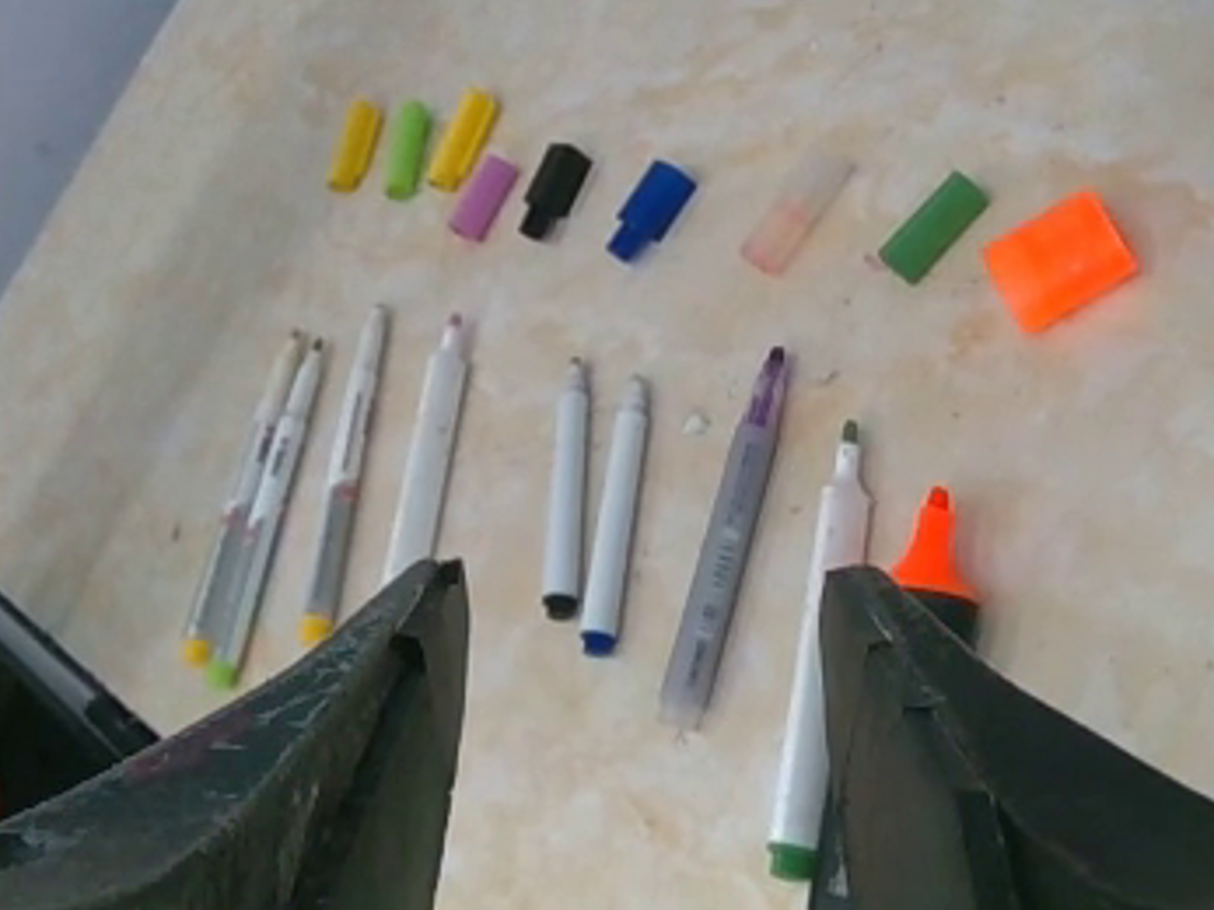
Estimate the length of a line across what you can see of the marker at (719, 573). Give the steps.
Physical size ≈ 10.4 cm
Opposite edges: (678, 722), (783, 347)
Size in the image = √((783 - 678)² + (722 - 347)²) = 389 px
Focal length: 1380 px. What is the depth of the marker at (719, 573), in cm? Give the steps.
Depth = focal length · physical size / size in the image = 1380 · 10.4 / 389 = 36.9 cm
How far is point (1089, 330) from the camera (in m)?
0.33
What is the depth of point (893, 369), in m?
0.36
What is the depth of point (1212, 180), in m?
0.33
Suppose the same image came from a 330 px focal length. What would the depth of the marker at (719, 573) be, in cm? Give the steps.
Depth = focal length · physical size / size in the image = 330 · 10.4 / 389 = 8.8 cm
